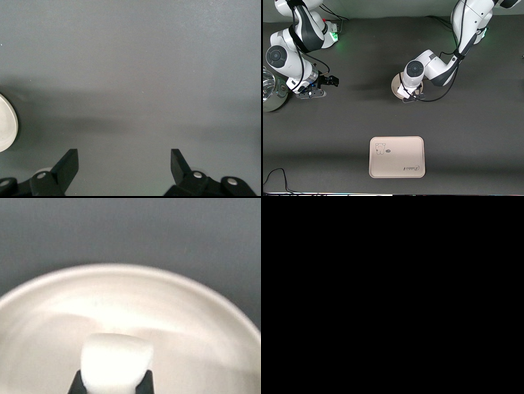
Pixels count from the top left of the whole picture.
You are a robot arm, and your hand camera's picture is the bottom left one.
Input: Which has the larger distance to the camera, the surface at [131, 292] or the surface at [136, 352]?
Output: the surface at [131, 292]
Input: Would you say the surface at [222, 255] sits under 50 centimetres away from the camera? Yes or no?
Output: yes
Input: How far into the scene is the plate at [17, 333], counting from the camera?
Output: 20.6 centimetres
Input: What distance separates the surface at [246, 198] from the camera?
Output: 18.8 centimetres
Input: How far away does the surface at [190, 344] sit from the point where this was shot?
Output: 20.9 centimetres
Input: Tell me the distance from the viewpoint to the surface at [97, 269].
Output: 18.1 centimetres
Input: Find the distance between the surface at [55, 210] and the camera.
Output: 19.4 centimetres
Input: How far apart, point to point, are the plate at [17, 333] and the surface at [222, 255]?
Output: 12.8 centimetres
